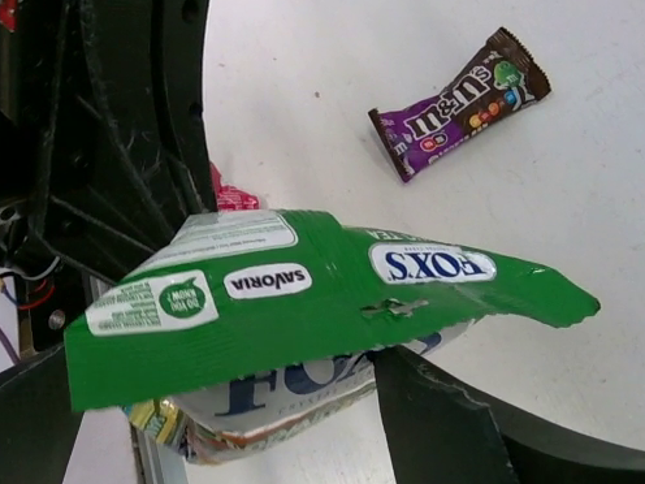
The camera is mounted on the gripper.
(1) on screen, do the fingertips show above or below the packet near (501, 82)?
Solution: below
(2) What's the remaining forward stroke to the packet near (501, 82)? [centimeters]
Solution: 27.3 centimeters
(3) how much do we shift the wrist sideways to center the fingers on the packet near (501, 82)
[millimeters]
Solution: 185 millimeters to the right
